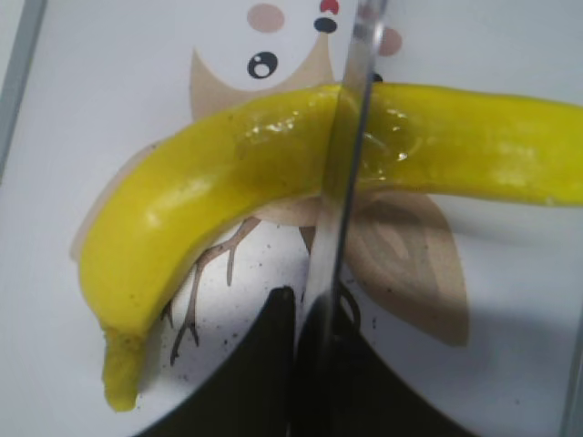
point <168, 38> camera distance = 14.7 centimeters
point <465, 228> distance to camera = 14.6 centimeters
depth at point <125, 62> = 14.6 centimeters
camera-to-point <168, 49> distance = 14.7 centimeters
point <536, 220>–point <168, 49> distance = 13.2 centimeters
